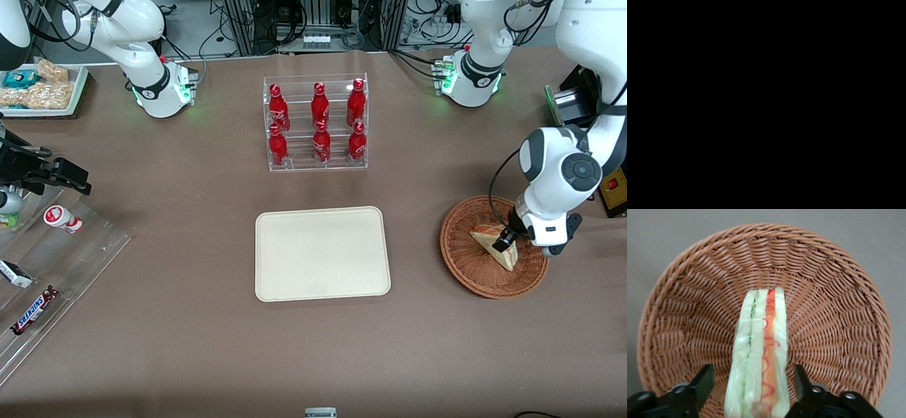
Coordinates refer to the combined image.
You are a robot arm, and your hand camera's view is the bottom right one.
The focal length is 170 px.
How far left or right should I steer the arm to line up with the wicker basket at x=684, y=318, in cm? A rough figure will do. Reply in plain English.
The horizontal offset in the image from the tool tip to the wicker basket at x=684, y=318 is 10 centimeters left.
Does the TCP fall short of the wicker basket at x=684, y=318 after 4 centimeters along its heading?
yep
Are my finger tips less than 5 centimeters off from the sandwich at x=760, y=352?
yep
